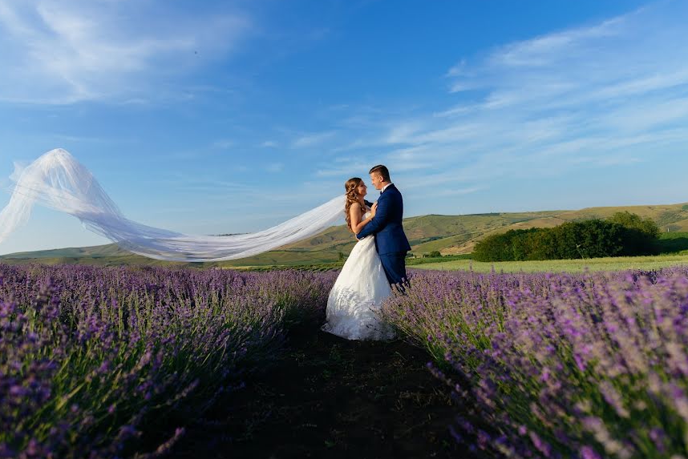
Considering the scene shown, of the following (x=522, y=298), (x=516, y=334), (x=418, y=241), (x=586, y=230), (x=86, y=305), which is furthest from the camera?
(x=418, y=241)

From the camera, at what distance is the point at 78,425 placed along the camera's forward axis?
4.79ft

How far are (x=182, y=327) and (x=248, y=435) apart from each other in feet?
2.72

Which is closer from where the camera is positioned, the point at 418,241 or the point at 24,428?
the point at 24,428

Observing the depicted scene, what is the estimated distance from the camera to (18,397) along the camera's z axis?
1210 mm

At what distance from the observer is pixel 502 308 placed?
317 centimetres

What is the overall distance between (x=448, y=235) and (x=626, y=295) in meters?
76.4

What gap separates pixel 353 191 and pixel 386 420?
123 inches

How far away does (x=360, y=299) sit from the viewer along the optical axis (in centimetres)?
492

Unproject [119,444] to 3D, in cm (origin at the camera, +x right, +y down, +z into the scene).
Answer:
(-68, 65, 134)

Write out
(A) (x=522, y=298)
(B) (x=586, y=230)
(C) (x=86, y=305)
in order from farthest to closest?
(B) (x=586, y=230)
(C) (x=86, y=305)
(A) (x=522, y=298)

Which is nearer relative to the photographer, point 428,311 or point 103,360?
point 103,360

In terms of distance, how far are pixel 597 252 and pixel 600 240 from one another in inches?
24.0

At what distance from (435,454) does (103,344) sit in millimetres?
1631

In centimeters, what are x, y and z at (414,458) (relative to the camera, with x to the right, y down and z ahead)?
(34, 110, 211)

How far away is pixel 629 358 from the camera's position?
134 cm

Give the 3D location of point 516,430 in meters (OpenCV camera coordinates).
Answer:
(0.74, 0.87, 1.89)

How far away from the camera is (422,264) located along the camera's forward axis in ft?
63.3

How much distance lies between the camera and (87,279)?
547cm

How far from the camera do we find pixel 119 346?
2.43m

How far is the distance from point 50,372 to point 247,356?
5.80ft

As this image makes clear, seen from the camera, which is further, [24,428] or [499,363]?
[499,363]

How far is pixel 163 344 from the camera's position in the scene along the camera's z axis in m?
2.55
